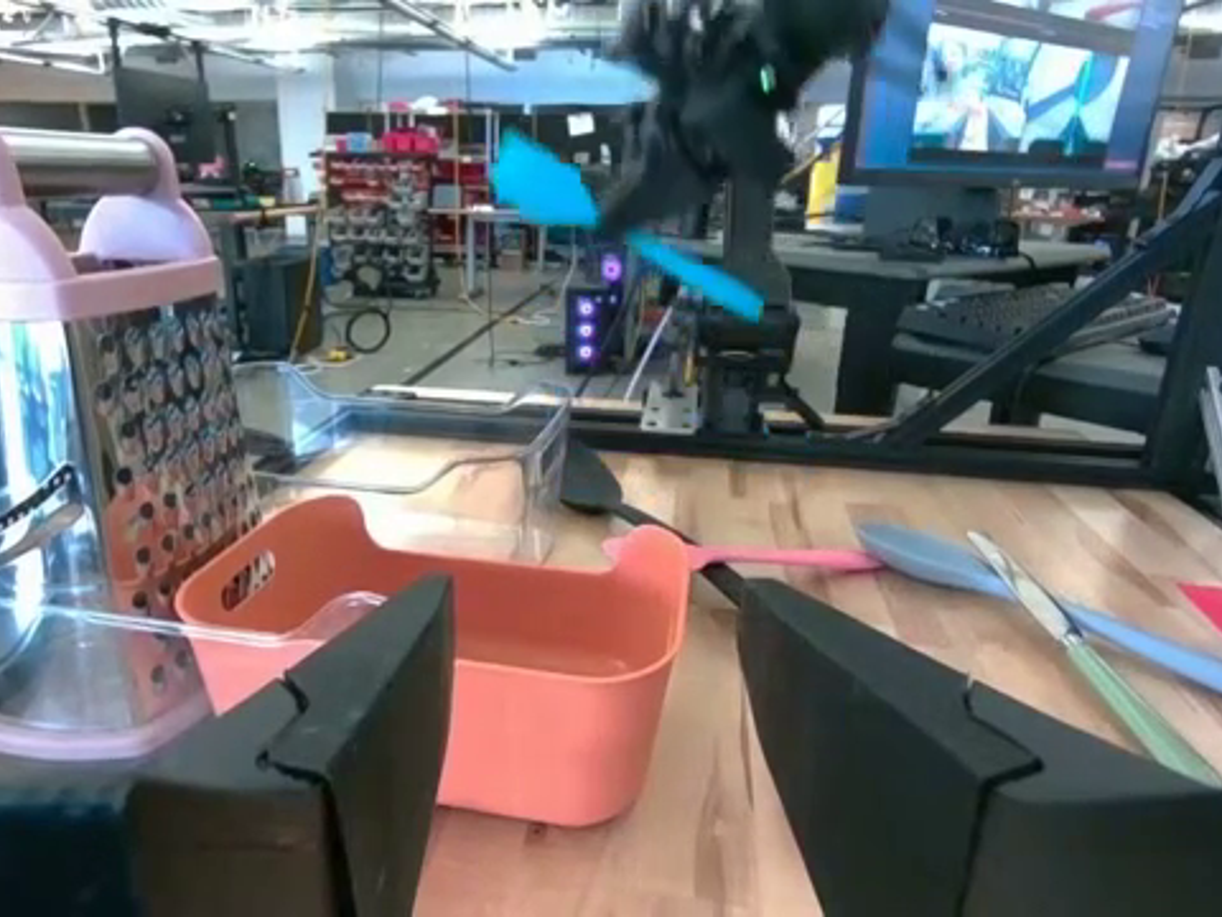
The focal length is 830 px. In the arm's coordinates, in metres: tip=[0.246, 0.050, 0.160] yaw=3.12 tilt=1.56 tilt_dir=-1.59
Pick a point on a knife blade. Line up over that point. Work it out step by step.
Knife blade: at (1144, 722)
Going straight down, the gripper lands: below the picture
Error right in the picture ≈ 0.244 m
Error up in the picture ≈ 0.182 m
Picture right, in the arm's axes = (cos(yaw), sin(yaw)) = (cos(3.12), sin(3.12)) = (-1.000, 0.022)
Picture up, in the arm's axes = (-sin(yaw), cos(yaw)) = (-0.022, -1.000)
Move = error right × picture right + error up × picture up = 0.244 × (-1.000, 0.022) + 0.182 × (-0.022, -1.000) = (-0.248, -0.177) m
Target = tip + move = (0.246, 0.050) + (-0.248, -0.177) = (-0.002, -0.127) m
Length of the move = √((-0.248)² + (-0.177)²) = 0.305 m
Lined up already (within 0.02 m)? 0.305 ≥ 0.02, so no
